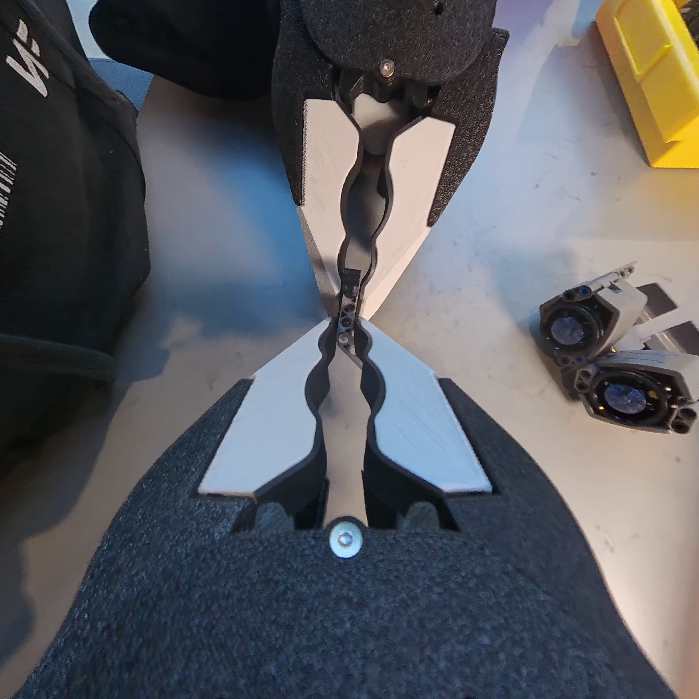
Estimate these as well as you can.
Camera distance of the point at <232, 662>?
Answer:
Approximately 39 mm
Compare the point at <441, 380> with the point at <150, 164>: which one is closer to the camera?
Answer:
The point at <441, 380>
What's the camera's distance to the point at <456, 331>?
Answer:
Approximately 190 mm
Figure out whether the point at <48, 41> or the point at <572, 240> is nearer the camera.
Answer:
The point at <48, 41>
